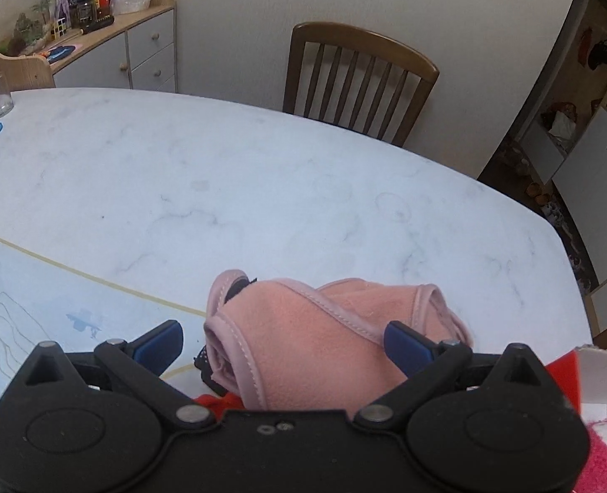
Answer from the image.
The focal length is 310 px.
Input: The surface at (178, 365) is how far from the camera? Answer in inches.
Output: The surface at (178, 365) sits about 8.0in away.
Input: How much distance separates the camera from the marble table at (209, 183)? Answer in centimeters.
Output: It's about 31.3cm away.
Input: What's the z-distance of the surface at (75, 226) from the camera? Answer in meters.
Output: The camera is 0.250m from the surface at (75, 226).
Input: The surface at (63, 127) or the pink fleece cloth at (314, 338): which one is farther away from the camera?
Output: The more distant is the surface at (63, 127).
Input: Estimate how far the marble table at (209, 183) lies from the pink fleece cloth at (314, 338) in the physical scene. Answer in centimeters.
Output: Straight line: 22.7cm.
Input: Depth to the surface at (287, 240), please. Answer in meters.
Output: Maybe 0.289m.
